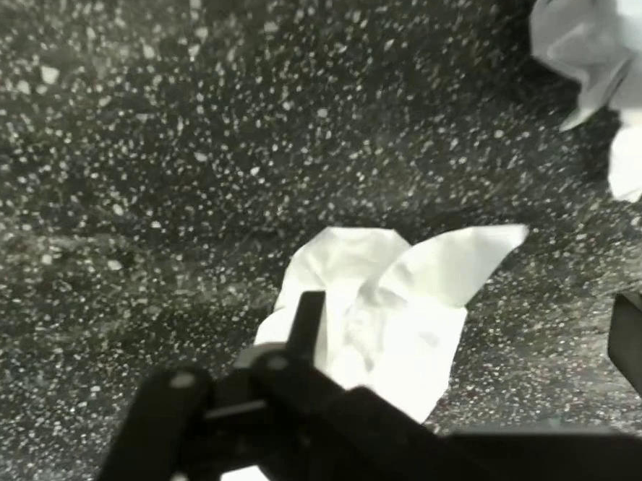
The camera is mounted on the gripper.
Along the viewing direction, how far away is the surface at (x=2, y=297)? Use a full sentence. Relative to the camera, the surface at (x=2, y=297) sits at a depth of 0.225 meters.
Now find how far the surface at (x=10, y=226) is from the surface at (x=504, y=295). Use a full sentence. The segment joining the surface at (x=504, y=295) and the surface at (x=10, y=226) has a length of 0.205 meters.
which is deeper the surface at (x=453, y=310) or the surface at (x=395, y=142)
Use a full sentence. Between the surface at (x=395, y=142) and the surface at (x=453, y=310), the one that lies farther from the camera is the surface at (x=453, y=310).
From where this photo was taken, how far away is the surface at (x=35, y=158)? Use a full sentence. Along the camera's viewing axis, the surface at (x=35, y=158) is 0.194 meters out.
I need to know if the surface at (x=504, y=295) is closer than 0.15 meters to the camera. No
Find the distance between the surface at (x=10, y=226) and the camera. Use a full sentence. From the viewpoint of this photo, the surface at (x=10, y=226) is 0.207 meters away.
